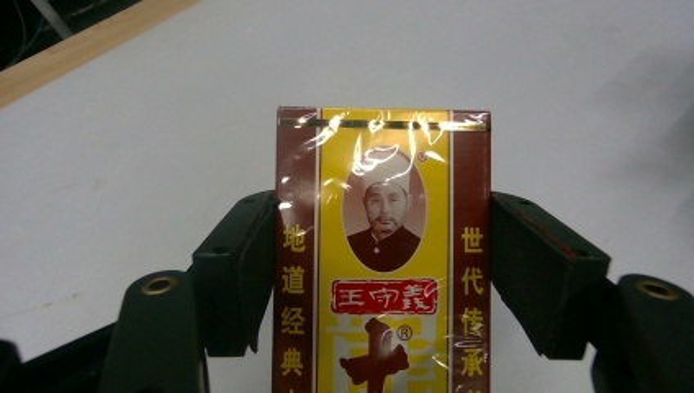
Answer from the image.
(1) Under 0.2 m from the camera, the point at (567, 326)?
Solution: yep
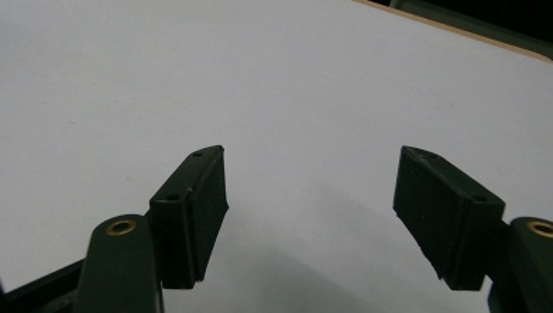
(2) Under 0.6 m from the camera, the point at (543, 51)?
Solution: nope
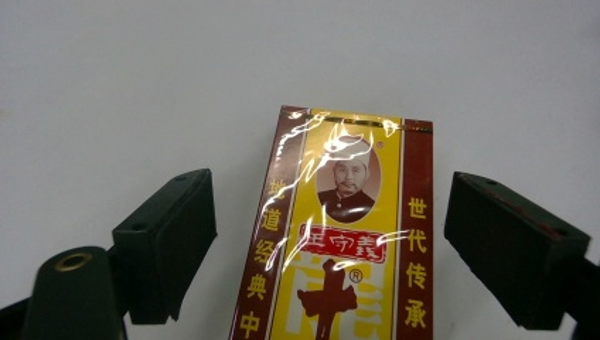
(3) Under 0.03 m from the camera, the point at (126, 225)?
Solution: nope
